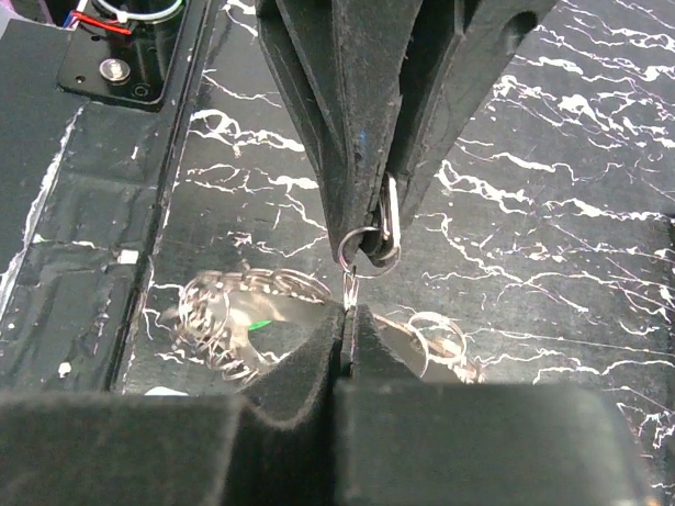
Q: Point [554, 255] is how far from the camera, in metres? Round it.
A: 0.38 m from the camera.
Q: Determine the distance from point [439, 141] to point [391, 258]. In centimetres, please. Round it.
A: That's roughly 4 cm.
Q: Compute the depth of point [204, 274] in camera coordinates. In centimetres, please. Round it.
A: I'd estimate 32 cm.
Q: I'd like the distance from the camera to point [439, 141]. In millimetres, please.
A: Maybe 119 mm.
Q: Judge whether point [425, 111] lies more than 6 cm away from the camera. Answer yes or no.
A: Yes.
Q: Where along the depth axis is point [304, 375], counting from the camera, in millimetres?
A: Around 88 mm.
